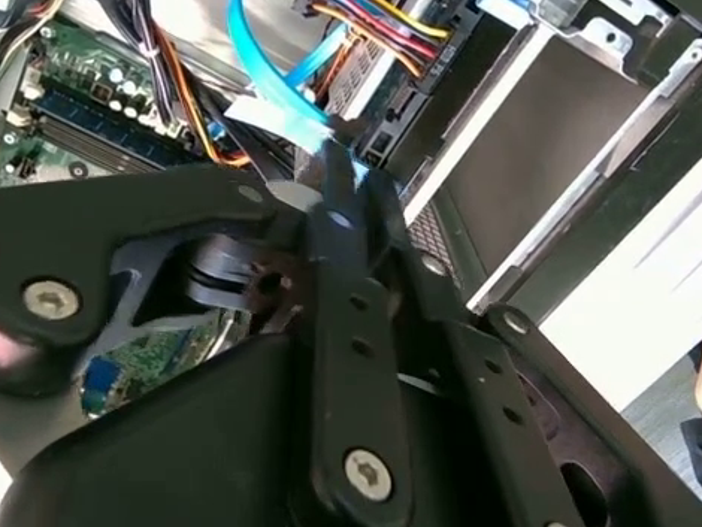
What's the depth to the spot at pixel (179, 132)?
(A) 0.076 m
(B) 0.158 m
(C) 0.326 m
(C) 0.326 m
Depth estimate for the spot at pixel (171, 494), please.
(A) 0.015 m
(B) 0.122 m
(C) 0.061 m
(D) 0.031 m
(C) 0.061 m
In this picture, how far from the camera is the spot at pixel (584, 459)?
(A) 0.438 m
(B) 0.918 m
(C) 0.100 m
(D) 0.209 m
(C) 0.100 m
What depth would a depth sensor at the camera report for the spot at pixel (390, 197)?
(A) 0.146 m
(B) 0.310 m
(A) 0.146 m
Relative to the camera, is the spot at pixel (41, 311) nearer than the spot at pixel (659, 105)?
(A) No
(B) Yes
(B) Yes
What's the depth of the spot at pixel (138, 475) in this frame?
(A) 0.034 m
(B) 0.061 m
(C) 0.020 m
(B) 0.061 m
